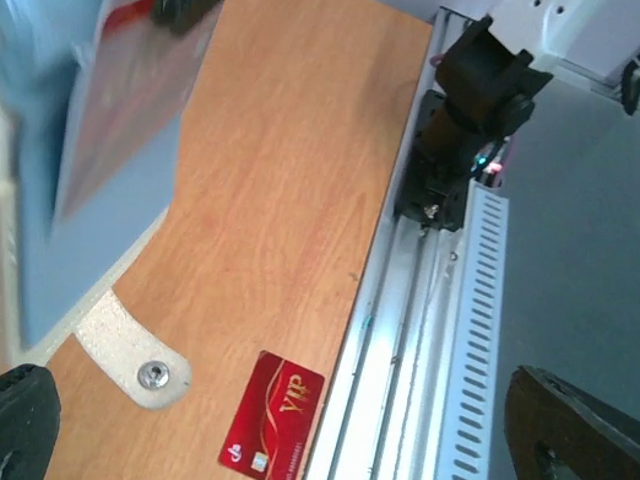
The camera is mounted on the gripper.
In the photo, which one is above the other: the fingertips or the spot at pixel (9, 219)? the spot at pixel (9, 219)
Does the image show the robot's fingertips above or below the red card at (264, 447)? above
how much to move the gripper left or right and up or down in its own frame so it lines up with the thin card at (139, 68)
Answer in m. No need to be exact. left: 0.03m / up: 0.06m
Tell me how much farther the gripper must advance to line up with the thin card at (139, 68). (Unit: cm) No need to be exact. 4cm
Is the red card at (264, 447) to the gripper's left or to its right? left
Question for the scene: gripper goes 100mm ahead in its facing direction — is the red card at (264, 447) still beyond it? yes
